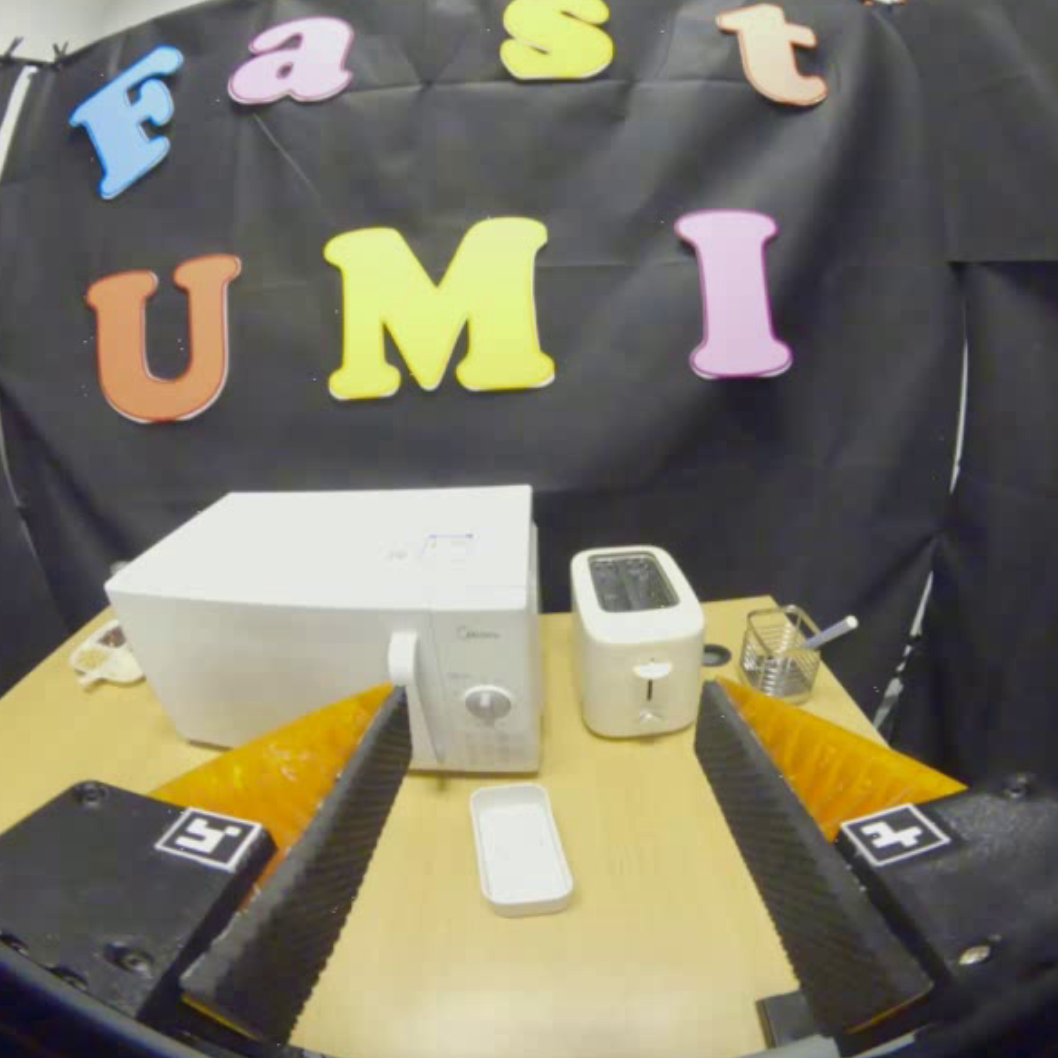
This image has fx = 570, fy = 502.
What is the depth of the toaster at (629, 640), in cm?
57.4
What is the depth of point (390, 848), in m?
0.411
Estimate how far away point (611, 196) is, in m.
0.834
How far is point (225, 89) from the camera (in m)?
0.697
